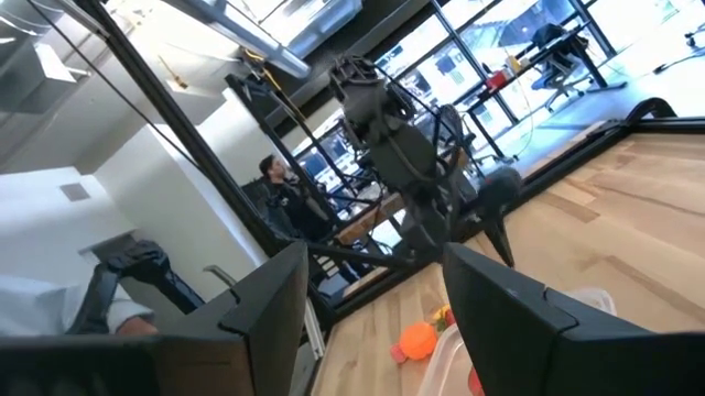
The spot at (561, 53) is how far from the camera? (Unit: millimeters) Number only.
3790
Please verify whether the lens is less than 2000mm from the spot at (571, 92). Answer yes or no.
no
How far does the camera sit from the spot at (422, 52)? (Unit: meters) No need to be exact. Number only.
4.06
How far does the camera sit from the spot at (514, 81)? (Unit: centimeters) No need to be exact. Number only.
388
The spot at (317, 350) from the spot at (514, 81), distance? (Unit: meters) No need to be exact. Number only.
3.97
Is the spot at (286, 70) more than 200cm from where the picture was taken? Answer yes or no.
yes
